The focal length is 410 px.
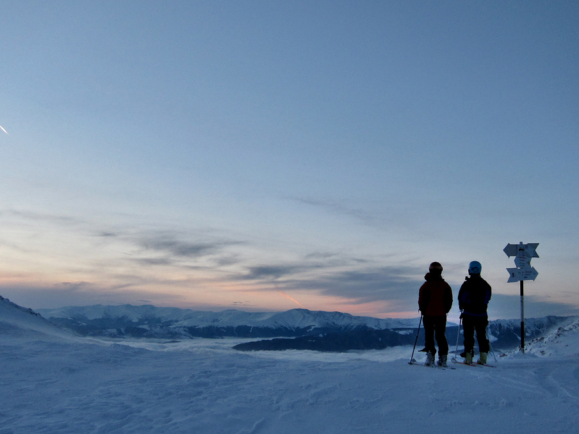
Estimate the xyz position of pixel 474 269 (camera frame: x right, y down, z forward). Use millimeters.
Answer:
(4607, 1290, 10306)

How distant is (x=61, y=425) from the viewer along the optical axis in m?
5.31

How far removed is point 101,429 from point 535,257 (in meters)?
15.7

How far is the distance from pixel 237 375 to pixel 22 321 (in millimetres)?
17408

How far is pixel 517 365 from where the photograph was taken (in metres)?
10.1

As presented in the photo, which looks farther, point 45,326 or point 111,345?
point 45,326

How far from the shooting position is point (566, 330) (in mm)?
20148

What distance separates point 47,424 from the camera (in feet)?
17.5

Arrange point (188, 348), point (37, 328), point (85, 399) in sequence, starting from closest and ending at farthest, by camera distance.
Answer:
1. point (85, 399)
2. point (188, 348)
3. point (37, 328)

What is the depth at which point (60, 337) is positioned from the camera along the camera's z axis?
15.9 m

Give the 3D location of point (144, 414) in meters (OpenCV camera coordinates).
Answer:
(-2.02, 2.75, 5.77)

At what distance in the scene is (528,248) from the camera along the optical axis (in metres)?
15.9

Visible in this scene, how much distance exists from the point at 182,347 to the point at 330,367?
609 cm

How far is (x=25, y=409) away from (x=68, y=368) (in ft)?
9.25

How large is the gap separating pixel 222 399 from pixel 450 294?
20.1ft

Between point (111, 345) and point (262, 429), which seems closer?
point (262, 429)

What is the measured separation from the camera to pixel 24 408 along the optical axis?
6.02 meters

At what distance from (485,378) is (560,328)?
17345 millimetres

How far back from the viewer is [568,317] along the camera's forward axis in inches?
946

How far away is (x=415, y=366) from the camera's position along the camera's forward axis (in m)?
9.21

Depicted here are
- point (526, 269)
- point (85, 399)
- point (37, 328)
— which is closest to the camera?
point (85, 399)

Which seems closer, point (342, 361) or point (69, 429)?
point (69, 429)

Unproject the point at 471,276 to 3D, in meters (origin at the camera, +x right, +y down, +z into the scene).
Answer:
(4.56, 1.48, 10.41)
